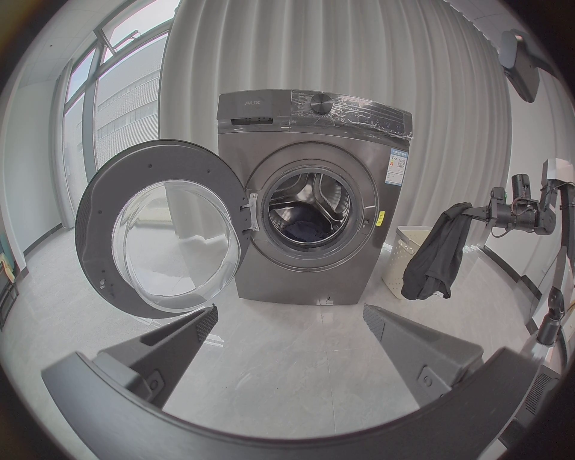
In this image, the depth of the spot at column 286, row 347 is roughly 20.6 in.
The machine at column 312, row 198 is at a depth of 30.0 in.
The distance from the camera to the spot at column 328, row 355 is 19.4 in.
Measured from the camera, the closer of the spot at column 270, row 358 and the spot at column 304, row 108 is the spot at column 304, row 108.
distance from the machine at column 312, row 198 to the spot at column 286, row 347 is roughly 26.8 in
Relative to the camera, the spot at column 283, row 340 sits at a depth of 21.7 in.
